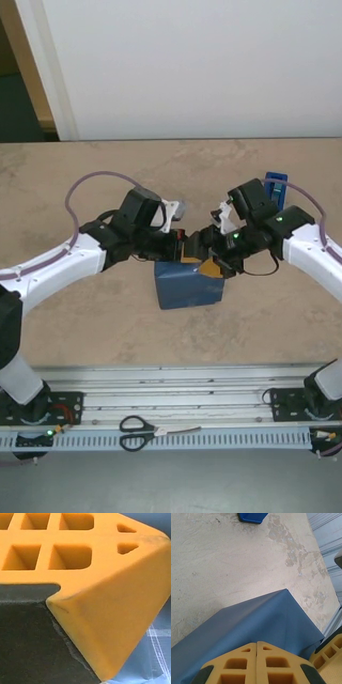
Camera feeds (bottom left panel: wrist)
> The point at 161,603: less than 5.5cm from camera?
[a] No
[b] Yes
[a]
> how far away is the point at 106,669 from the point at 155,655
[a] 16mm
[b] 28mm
[b]
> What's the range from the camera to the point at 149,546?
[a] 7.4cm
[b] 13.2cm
[a]
